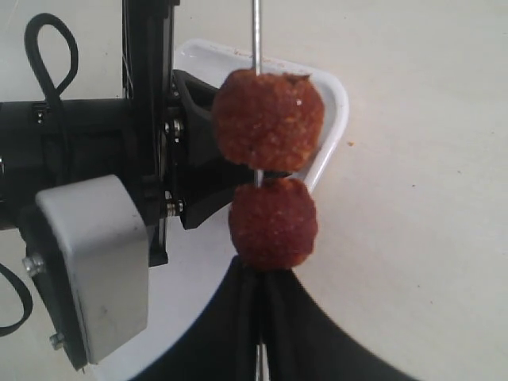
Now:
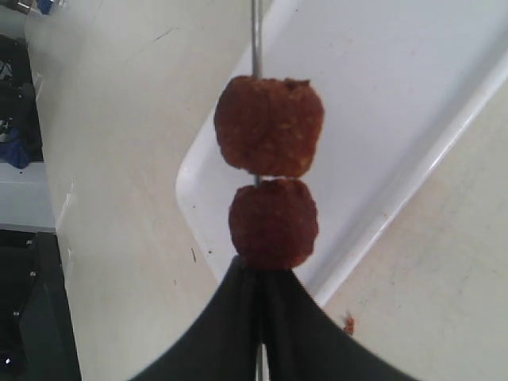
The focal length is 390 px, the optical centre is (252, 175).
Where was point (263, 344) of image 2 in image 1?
on the gripper
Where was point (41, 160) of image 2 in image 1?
out of view
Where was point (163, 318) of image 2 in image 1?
out of view
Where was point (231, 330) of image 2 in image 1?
on the gripper
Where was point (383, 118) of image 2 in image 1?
hidden
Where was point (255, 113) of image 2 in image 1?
moved
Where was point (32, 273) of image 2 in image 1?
out of view
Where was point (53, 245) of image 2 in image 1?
out of view
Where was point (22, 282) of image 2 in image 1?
out of view
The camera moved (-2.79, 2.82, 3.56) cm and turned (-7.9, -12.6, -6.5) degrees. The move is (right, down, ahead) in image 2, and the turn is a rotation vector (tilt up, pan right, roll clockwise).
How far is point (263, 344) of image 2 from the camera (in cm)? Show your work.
In image 1: it moves with the camera, so can't triangulate
Depth by eye ~ 11.3 cm
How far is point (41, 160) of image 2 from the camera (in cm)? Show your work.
In image 1: out of view, so can't triangulate
Depth by eye ~ 118.9 cm
